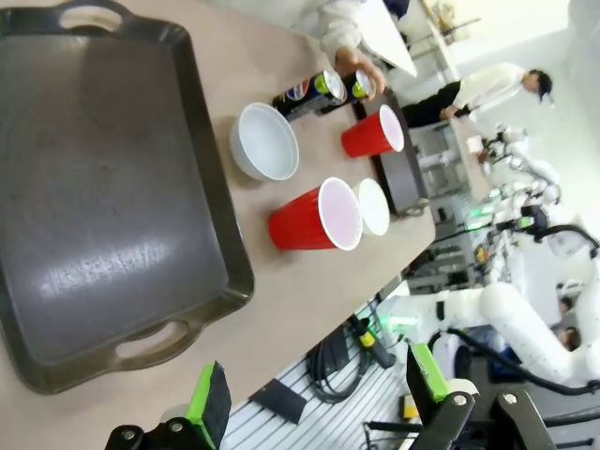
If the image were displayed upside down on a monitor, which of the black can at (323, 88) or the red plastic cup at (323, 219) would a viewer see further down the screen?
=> the black can
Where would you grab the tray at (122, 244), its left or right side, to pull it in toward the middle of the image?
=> right
